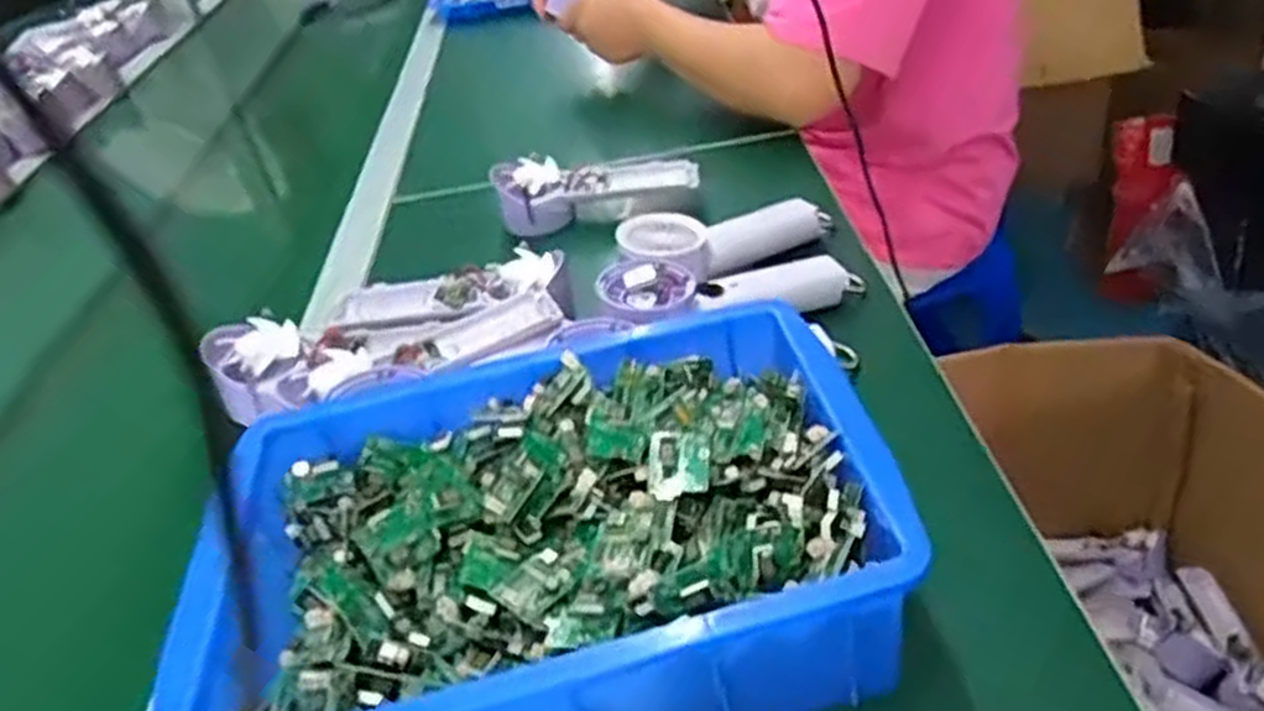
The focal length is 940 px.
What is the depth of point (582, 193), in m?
0.80
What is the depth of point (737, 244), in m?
0.68
